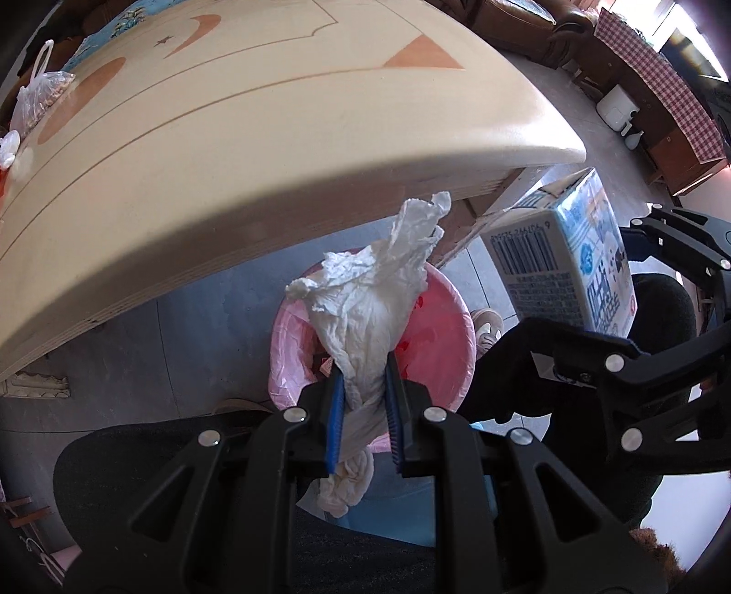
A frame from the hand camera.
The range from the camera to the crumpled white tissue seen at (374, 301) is 4.2 in.
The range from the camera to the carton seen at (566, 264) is 2.9 in.
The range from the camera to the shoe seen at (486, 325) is 22.0 in.
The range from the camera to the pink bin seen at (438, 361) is 16.2 in.
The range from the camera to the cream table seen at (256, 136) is 6.4 in.
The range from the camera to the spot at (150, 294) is 7.3 in.
